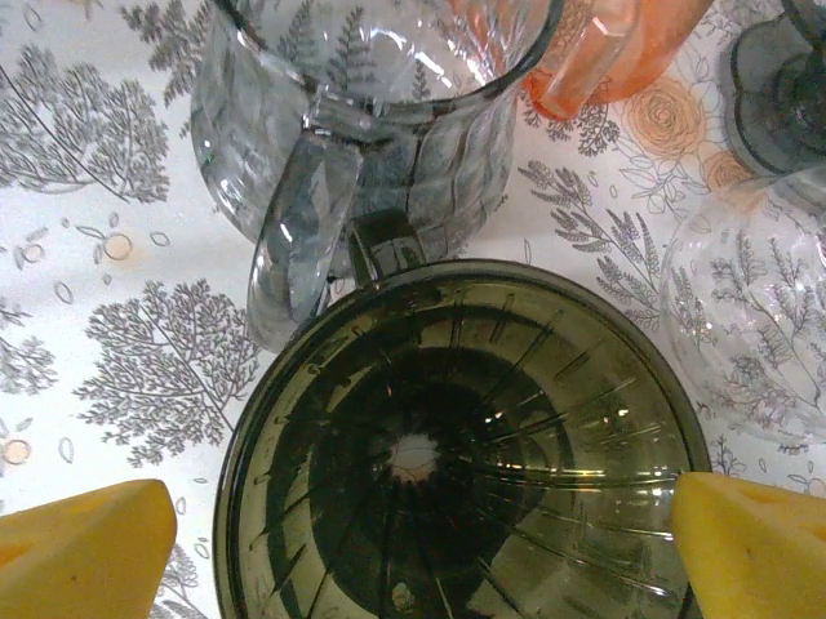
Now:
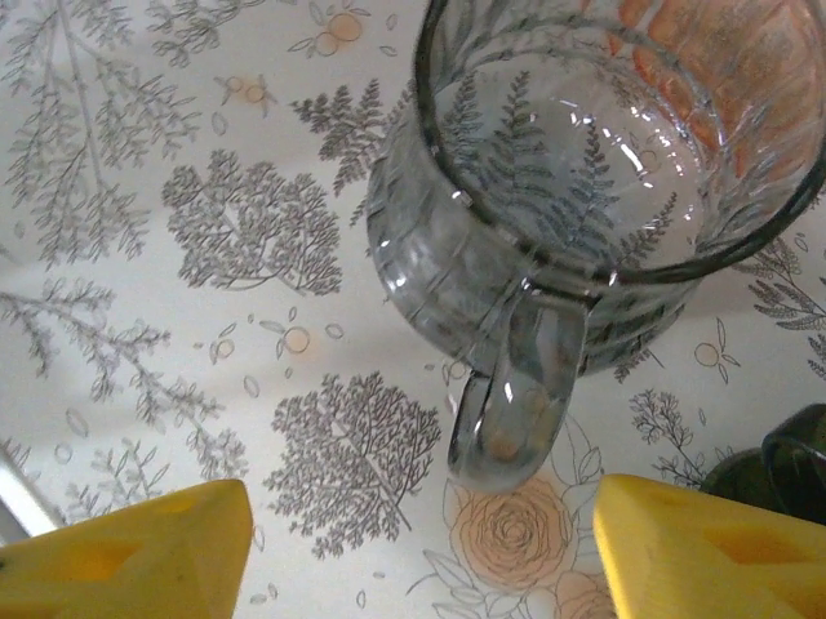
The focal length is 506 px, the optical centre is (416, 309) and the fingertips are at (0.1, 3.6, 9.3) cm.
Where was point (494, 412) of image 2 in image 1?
[273, 250]
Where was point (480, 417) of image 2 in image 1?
[263, 259]
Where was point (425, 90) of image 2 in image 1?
out of view
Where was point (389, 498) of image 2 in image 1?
[213, 404]
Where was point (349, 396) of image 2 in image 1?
[173, 303]
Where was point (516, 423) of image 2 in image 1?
[291, 261]
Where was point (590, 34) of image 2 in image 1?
out of view
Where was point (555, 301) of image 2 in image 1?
[330, 144]
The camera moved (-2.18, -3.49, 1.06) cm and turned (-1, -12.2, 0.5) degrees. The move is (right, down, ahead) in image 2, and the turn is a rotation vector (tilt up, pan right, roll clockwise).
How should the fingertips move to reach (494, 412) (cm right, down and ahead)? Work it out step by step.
In image 1: (273, 250)
Lens distortion: small
Corrected for the turn = (273, 250) rotated by (1, 12.2, -0.5) degrees = (384, 244)
Disparity in y = 244 − 412 = -168 px
Pixels from centre = 244 − 309 = -65 px
Depth = (focal length × move down − pixels from centre × move ahead) / disparity = (506 × (-3.49) − (-65) × 1.06) / (-168) = (-1765.94 − (-68.9)) / (-168) = -1697.04 / (-168) = 10.1 cm
Right of the camera = (x − centre x) × depth / focal length = (494 − 416) × 10.1 / 506 = 1.6 cm
Down from the camera = (y − centre y) × depth / focal length = (412 − 309) × 10.1 / 506 = 2.1 cm
From the fingertips = (right, down, depth) − fingertips = (1.6, 2.1, 10.1) − (0.1, 3.6, 9.3) = (1.5, -1.5, 0.8) cm
Between the fingers? maybe
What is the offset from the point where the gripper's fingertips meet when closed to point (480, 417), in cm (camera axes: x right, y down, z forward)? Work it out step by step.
In image 1: (263, 259)
Lens distortion: small
Corrected for the turn = (263, 259) rotated by (1, 12.2, -0.5) degrees = (374, 253)
Disparity in y = 253 − 417 = -164 px
Pixels from centre = 253 − 309 = -56 px
Depth = (focal length × move down − pixels from centre × move ahead) / disparity = (506 × (-3.49) − (-56) × 1.06) / (-164) = (-1765.94 − (-59.36)) / (-164) = -1706.58 / (-164) = 10.4 cm
Right of the camera = (x − centre x) × depth / focal length = (480 − 416) × 10.4 / 506 = 1.3 cm
Down from the camera = (y − centre y) × depth / focal length = (417 − 309) × 10.4 / 506 = 2.2 cm
From the fingertips = (right, down, depth) − fingertips = (1.3, 2.2, 10.4) − (0.1, 3.6, 9.3) = (1.2, -1.4, 1.1) cm
Between the fingers? no
